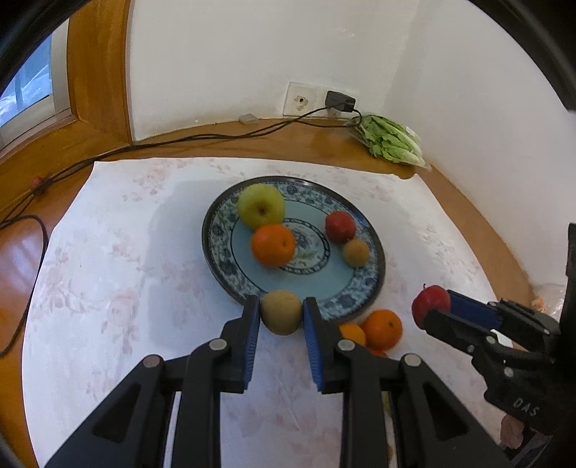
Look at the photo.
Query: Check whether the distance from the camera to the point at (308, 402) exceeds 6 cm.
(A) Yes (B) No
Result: (A) Yes
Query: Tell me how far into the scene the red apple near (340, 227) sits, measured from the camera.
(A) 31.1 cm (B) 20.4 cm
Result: (B) 20.4 cm
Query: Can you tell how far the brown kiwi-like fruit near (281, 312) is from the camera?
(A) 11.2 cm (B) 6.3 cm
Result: (A) 11.2 cm
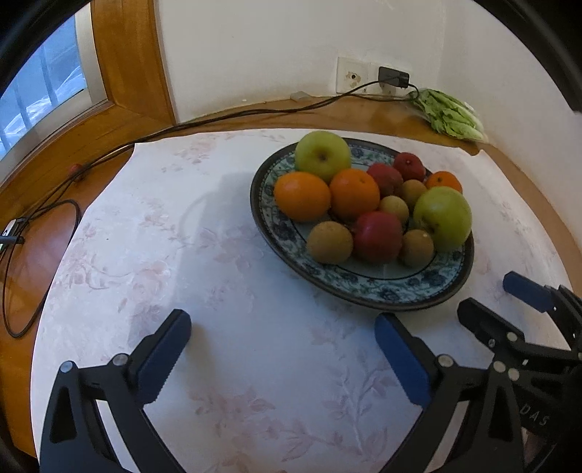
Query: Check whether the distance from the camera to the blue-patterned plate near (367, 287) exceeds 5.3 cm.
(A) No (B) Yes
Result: (B) Yes
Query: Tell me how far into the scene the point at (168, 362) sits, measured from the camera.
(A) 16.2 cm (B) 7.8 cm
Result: (B) 7.8 cm
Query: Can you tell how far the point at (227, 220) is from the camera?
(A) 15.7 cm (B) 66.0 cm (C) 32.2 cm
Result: (A) 15.7 cm
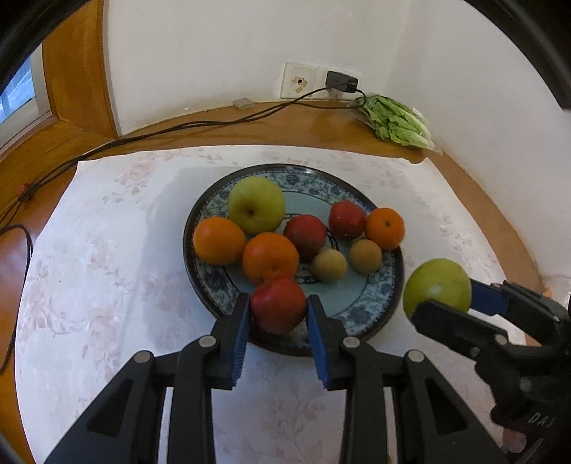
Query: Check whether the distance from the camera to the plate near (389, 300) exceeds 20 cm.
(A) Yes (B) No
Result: (B) No
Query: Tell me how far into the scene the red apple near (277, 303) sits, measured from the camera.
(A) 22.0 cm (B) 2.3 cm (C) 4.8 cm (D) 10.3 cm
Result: (D) 10.3 cm
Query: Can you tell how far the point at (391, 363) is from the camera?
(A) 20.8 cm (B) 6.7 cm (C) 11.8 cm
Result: (B) 6.7 cm
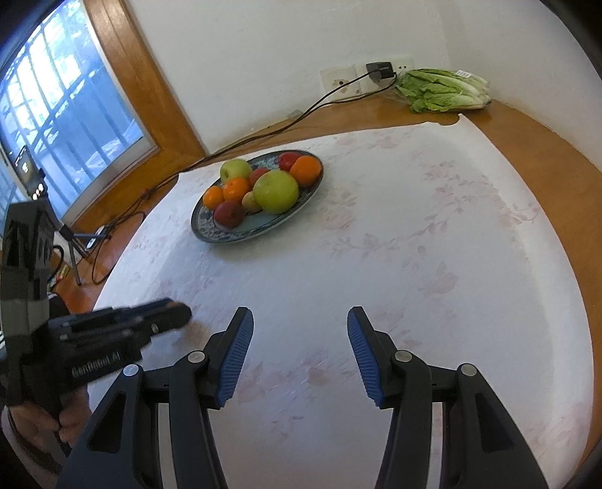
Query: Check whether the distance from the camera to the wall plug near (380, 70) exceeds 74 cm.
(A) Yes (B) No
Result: (B) No
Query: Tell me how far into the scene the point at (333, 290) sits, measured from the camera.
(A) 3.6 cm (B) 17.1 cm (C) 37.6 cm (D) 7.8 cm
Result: (B) 17.1 cm
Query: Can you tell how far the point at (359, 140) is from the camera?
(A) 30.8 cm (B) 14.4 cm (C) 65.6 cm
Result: (A) 30.8 cm
